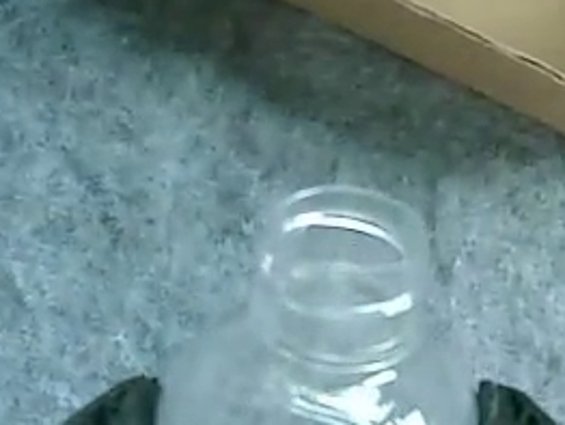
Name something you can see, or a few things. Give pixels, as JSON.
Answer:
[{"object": "clear plastic bottle", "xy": [322, 328]}]

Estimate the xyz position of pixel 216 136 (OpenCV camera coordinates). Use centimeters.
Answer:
(-1.6, -1.8, 23.5)

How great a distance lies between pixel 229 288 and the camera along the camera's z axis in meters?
0.231

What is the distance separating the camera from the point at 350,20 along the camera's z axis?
23.0cm

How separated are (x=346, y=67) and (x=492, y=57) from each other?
43 mm

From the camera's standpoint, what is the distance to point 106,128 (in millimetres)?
234

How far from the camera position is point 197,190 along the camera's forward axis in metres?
0.233

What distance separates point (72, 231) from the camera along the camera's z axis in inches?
9.08

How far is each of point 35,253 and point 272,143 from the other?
61 millimetres

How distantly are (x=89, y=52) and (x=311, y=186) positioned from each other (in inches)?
2.43

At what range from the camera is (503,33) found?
0.241m

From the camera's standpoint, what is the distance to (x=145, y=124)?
23.5cm

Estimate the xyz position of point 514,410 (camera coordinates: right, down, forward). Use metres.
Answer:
(0.029, 0.025, 0.119)

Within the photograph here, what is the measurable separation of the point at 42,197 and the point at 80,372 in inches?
1.64

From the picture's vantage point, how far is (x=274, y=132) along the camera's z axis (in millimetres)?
236

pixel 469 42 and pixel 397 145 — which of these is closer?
pixel 469 42

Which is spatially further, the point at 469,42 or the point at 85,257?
the point at 85,257
